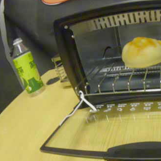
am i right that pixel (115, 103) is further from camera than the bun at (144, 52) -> Yep.
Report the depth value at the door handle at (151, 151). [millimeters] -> 110
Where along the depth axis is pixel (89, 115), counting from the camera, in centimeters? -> 29.3
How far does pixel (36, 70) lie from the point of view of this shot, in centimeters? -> 48.6
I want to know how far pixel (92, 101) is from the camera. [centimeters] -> 27.1
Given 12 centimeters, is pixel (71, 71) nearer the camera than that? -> Nope.
